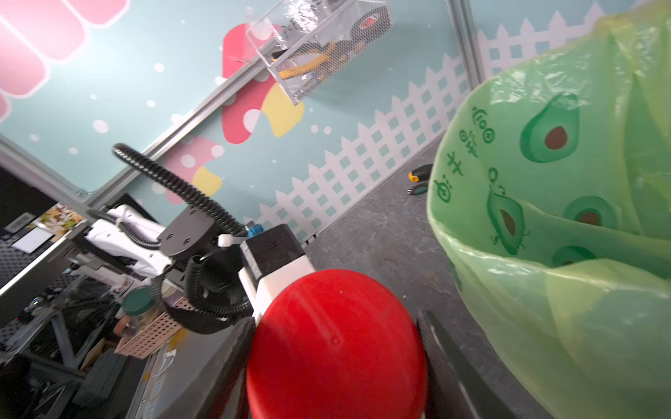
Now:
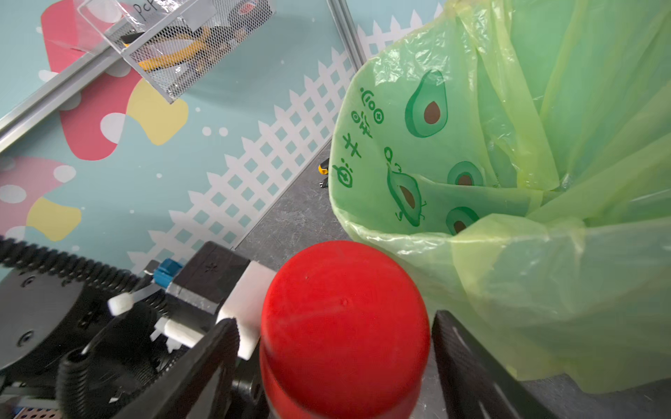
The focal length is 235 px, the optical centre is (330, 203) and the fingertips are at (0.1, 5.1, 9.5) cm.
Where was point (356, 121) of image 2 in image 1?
[463, 140]
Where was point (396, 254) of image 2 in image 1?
[485, 272]
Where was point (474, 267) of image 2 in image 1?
[569, 302]
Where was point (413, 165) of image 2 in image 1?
[521, 191]
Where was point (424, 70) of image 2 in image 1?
[554, 92]
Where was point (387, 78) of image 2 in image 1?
[506, 98]
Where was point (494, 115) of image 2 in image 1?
[649, 149]
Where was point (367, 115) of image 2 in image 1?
[476, 134]
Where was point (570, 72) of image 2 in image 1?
out of view
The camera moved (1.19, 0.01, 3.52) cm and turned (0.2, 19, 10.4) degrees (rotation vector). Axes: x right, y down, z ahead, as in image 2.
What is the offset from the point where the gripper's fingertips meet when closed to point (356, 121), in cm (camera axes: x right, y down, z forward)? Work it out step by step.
Same point in image 1: (463, 140)
Lens distortion: small, but non-square pixels can throw off triangulation
Depth ≈ 21.1 cm
Right of the camera ≈ 2.4 cm
Down from the camera ≈ -6.8 cm
From the fingertips = (right, down, depth) - fingertips = (2.4, -6.8, 21.1) - (0.1, 5.1, 9.5) = (2.3, -11.9, 11.6) cm
Is that point where the fingertips would close? no
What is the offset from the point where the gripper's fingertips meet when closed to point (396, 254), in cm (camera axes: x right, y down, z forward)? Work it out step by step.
Same point in image 1: (485, 272)
Lens distortion: small, but non-square pixels can throw off triangulation
Depth ≈ 11.4 cm
Right of the camera ≈ 3.2 cm
Down from the camera ≈ 2.3 cm
From the fingertips = (right, down, depth) - fingertips = (3.2, 2.3, 11.4) - (0.1, 5.1, 9.5) = (3.1, -2.8, 1.9) cm
Is that point where the fingertips would close? no
